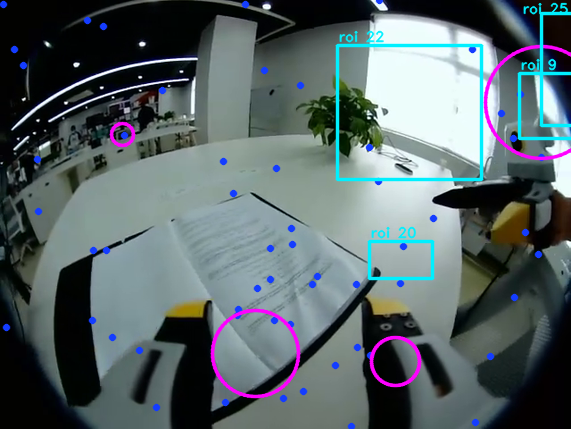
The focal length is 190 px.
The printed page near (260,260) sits 24.0 centimeters from the camera.
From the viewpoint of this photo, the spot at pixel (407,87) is 152.9 centimeters away.
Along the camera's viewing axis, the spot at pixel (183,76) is 448.4 centimeters out.
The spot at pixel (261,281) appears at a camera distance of 21.0 centimeters.
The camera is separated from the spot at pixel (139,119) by 275.2 centimeters.
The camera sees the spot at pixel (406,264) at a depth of 25.5 centimeters.
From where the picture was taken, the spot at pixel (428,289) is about 20.9 centimeters away.
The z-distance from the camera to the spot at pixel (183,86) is 484.0 centimeters.
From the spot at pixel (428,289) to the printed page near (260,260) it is 25.8 centimeters.
